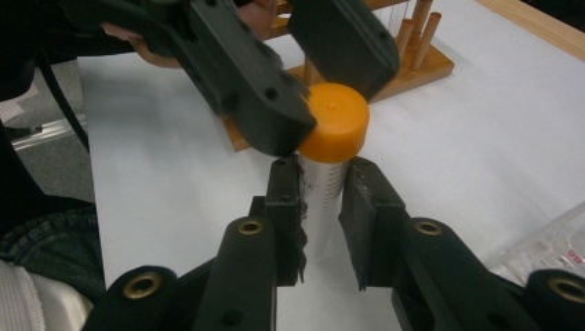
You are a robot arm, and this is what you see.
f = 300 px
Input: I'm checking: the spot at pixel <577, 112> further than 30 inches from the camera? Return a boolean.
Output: false
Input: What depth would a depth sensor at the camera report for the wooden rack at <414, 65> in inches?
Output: about 11.5 inches
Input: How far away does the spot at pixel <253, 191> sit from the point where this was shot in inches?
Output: about 9.4 inches
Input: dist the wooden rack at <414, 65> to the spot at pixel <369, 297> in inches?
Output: about 8.7 inches
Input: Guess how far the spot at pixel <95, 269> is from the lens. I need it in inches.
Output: about 9.9 inches
